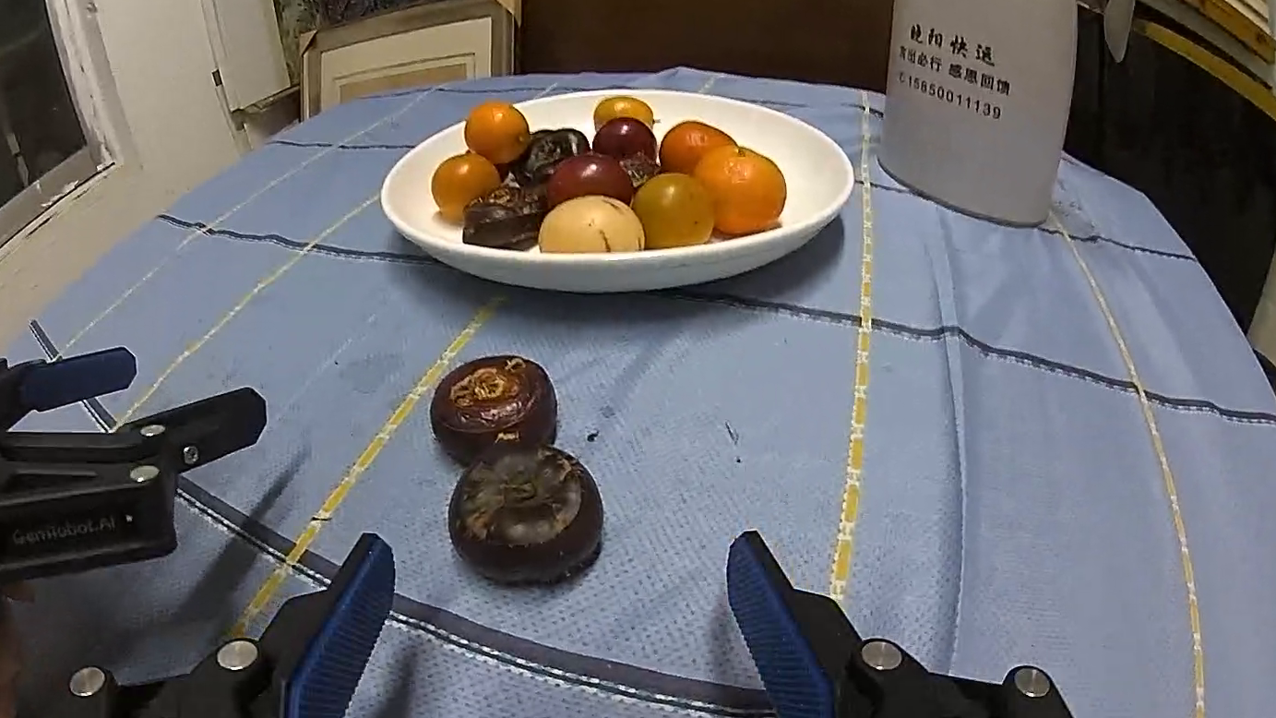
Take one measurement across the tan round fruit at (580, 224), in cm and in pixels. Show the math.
Physical size ≈ 4.0 cm
Endpoints: (542, 225), (641, 223)
Size in the image = √((641 − 542)² + (225 − 223)²) = 99 px
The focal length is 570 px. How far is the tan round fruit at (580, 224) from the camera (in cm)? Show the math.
Distance from the camera = focal length × physical size ÷ size in the image = 570 × 4.0 ÷ 99 = 23.0 cm
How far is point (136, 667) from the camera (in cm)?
13.2
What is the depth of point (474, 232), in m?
0.255
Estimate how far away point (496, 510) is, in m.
0.144
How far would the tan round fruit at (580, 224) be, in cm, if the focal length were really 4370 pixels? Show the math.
Distance from the camera = focal length × physical size ÷ size in the image = 4370 × 4.0 ÷ 99 = 176.6 cm
